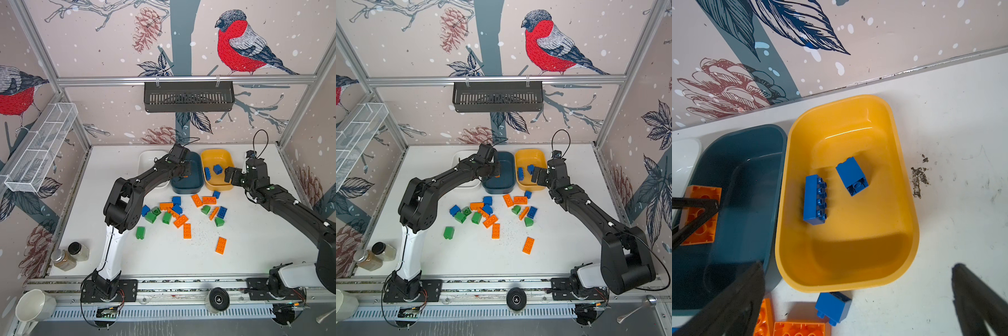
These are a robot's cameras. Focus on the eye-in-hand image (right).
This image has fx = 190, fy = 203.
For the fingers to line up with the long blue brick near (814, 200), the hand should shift 2in to the left.
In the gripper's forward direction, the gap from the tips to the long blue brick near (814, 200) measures 6in.
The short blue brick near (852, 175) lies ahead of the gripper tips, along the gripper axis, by 7in.
